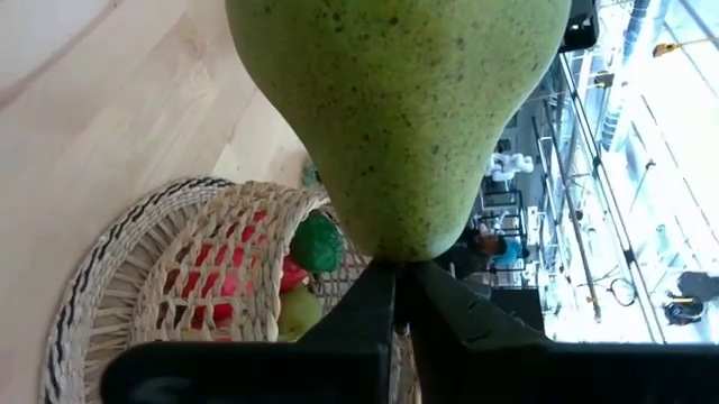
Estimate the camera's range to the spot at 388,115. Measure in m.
0.075 meters, roughly.

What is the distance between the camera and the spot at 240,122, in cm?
About 52.2 centimeters from the camera.

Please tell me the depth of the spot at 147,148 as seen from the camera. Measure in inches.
Approximately 14.7 inches.

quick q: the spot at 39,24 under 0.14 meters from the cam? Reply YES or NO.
NO

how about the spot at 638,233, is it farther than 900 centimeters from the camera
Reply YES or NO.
NO

